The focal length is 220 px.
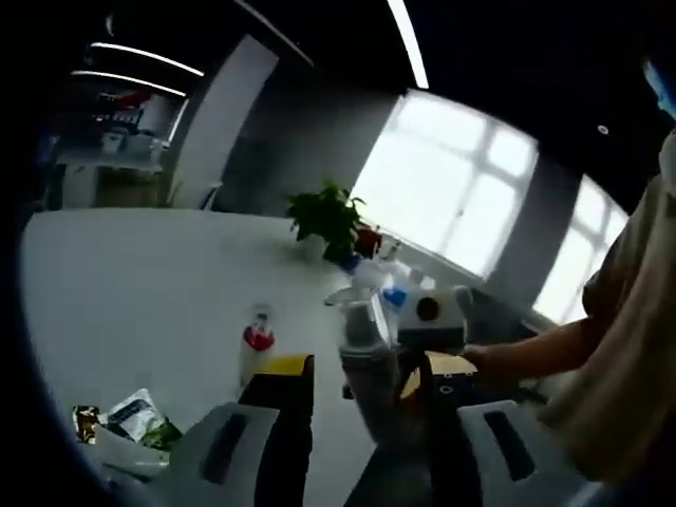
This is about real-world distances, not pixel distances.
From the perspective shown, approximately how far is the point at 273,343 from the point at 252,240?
78.2cm

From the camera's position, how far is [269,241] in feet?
3.373

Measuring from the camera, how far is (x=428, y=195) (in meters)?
2.220

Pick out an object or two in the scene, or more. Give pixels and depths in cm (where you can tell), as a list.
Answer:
- white tabletop (157, 285)
- green potted plant (326, 217): 98.2 cm

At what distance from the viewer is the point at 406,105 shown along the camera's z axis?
7.222ft

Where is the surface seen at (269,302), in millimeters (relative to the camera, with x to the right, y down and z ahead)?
(-251, 120, 582)

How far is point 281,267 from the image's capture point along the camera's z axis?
0.826 metres

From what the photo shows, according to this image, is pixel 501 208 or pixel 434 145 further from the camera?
pixel 434 145

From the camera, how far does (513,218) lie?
6.172 feet

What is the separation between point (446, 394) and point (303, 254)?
3.374 ft

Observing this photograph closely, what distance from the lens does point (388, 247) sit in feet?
5.535

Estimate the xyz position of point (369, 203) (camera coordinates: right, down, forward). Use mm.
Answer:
(108, -632, 2453)

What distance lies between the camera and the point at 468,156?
202.0 centimetres

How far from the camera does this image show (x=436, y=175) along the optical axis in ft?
7.112

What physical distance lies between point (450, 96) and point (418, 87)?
1.358ft

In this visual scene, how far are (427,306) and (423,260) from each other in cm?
205.2

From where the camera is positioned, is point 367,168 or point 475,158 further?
point 367,168

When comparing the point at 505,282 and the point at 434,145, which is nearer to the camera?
the point at 505,282
